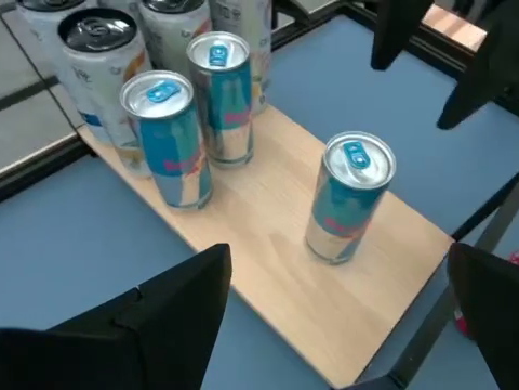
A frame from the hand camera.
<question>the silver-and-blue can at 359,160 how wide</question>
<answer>about 4.7 centimetres</answer>
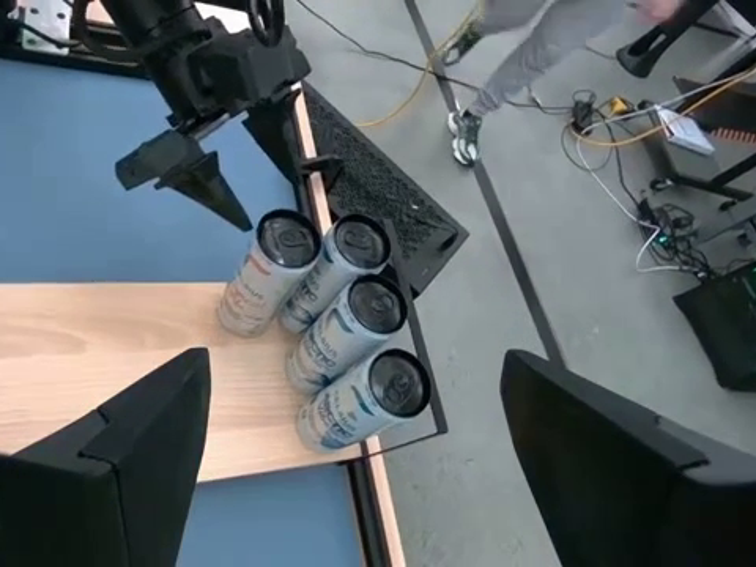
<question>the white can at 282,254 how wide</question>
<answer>about 4.6 centimetres</answer>
